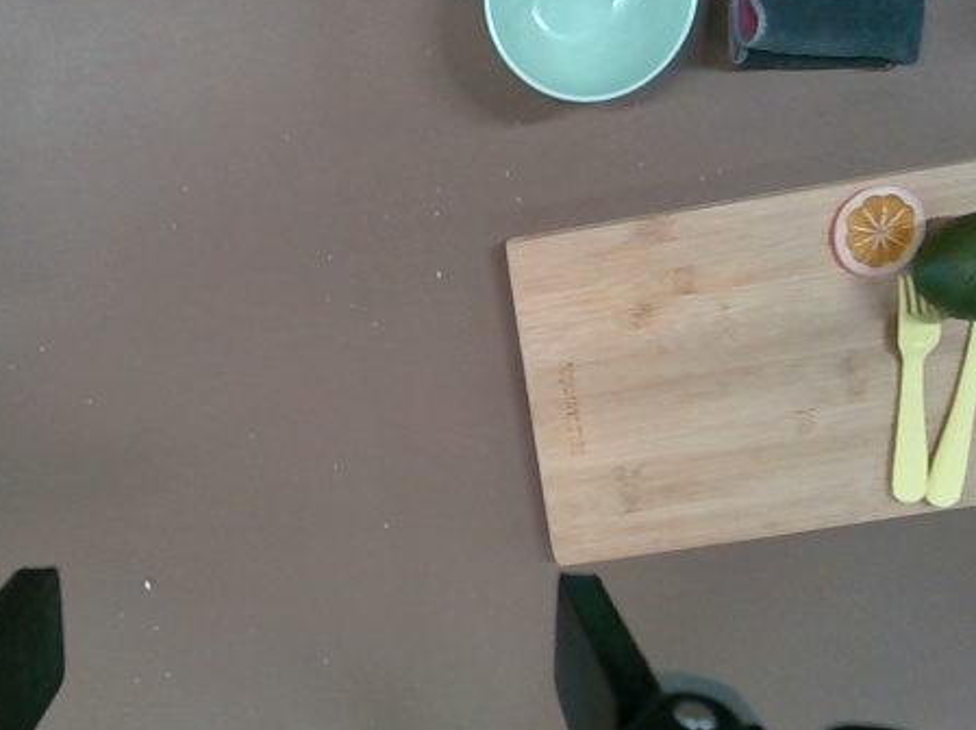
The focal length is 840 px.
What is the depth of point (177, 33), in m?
0.541
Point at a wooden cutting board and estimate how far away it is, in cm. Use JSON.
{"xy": [711, 370], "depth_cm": 55.7}
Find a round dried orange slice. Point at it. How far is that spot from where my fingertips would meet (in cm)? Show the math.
Where the fingertips would meet: pixel (317, 594), depth ≈ 16.4 cm
Round dried orange slice: pixel (877, 229), depth ≈ 52.6 cm
Forward = object depth - fingertip depth = 52.6 - 16.4 = 36.2 cm
Right of the fingertips ≈ 32.8 cm
Down from the fingertips ≈ -9.7 cm
Distance = √(forward² + right² + down²) = √(36.2² + 32.8² + (-9.7)²) = 49.8 cm
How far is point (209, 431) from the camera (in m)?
0.601
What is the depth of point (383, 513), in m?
0.608
